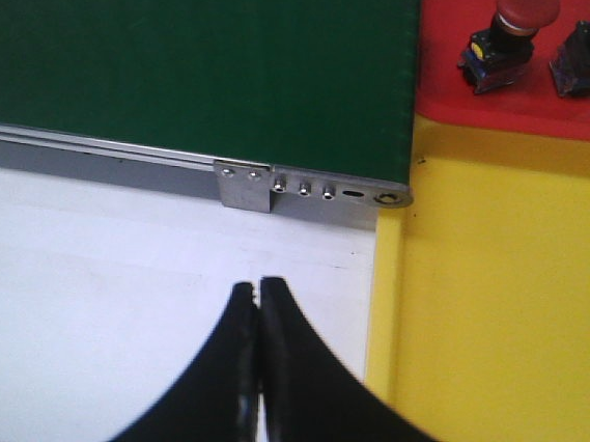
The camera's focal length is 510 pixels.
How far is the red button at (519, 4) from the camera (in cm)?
29.6
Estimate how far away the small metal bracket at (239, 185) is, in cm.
32.6
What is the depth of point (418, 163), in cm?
35.6
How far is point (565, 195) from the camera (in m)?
0.34
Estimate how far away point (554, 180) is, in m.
0.35
